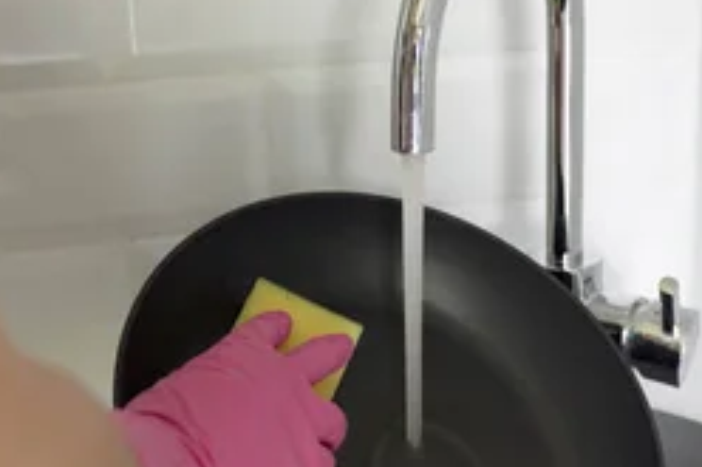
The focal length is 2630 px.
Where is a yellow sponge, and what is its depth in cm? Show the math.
Pixel: (301, 324)
Opposite edges: (253, 287), (343, 369)
Size in pixels = √((343 − 253)² + (369 − 287)²) = 122 px
True size ≈ 6.1 cm
Depth = focal length × true size / size in pixels = 2630 × 6.1 / 122 = 131.5 cm
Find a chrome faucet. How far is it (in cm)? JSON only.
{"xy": [564, 103], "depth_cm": 132.3}
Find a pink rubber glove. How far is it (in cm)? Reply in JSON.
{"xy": [216, 454], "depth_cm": 113.9}
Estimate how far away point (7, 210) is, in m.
1.401
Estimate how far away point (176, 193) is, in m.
1.415
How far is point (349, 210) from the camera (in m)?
1.335
